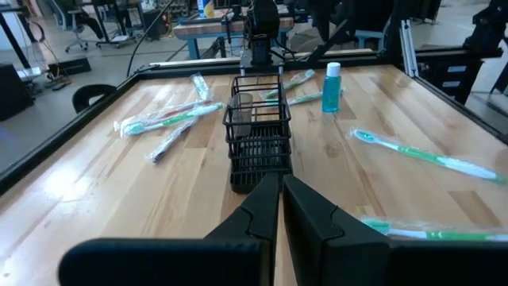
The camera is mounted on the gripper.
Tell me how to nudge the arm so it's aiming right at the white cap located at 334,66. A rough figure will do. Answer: right 0.13 meters, then up 0.03 meters
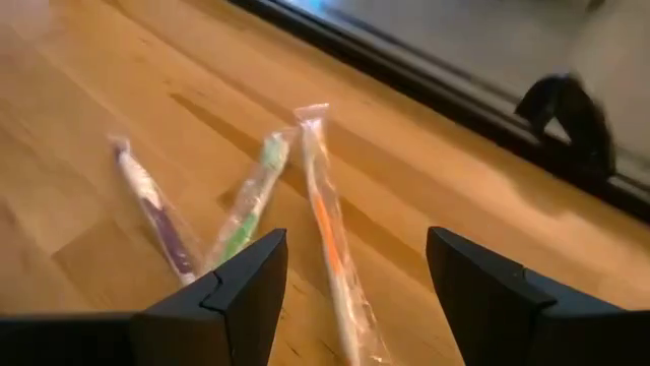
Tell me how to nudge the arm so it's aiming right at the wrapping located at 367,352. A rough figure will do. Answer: right 0.01 meters, then down 0.09 meters
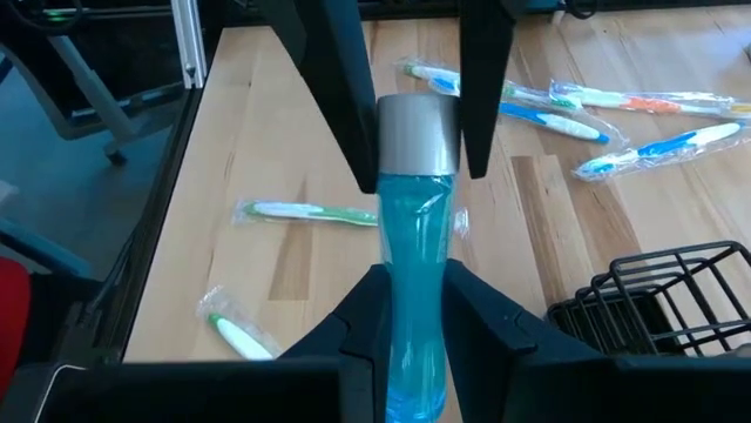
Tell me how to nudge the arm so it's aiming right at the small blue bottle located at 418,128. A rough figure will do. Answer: left 0.00 meters, then up 0.04 meters
